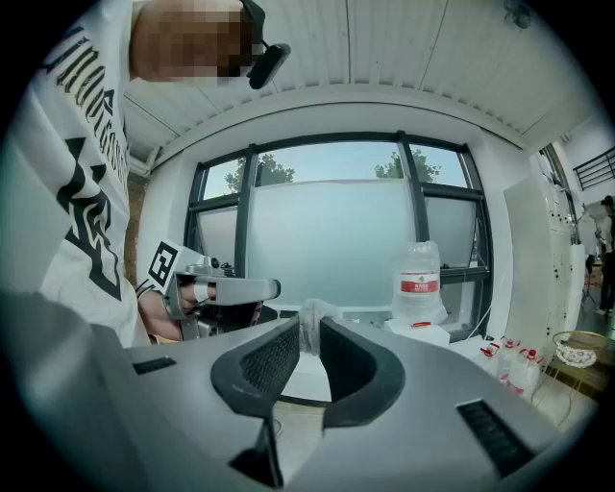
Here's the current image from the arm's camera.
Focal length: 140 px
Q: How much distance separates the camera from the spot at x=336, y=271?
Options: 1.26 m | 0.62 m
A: 1.26 m
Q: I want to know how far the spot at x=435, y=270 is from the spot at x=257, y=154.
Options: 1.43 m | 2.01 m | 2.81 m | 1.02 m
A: 2.01 m
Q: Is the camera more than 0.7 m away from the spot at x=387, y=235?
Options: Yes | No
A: Yes
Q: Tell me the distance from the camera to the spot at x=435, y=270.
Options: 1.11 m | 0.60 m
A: 0.60 m
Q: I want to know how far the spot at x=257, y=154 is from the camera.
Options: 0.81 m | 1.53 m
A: 1.53 m
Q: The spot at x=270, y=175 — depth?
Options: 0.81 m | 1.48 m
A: 1.48 m
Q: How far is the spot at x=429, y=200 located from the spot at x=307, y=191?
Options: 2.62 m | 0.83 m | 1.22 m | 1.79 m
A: 1.22 m
